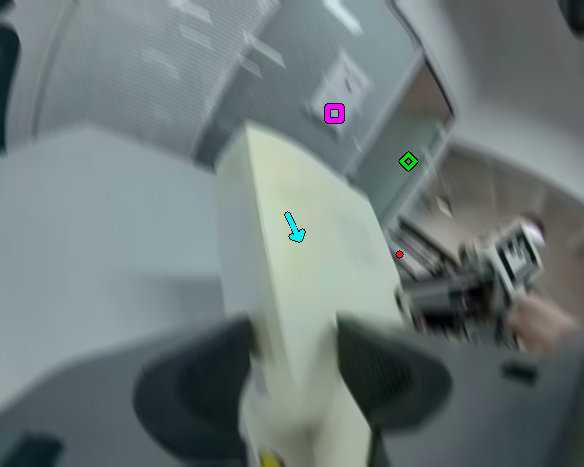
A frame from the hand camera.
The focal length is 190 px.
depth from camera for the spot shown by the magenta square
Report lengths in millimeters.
1202 mm
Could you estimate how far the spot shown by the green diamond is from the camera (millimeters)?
1820 mm
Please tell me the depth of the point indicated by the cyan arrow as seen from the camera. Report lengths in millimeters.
121 mm
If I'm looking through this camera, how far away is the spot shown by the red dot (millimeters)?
2236 mm
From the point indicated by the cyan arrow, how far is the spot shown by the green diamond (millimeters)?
2236 mm
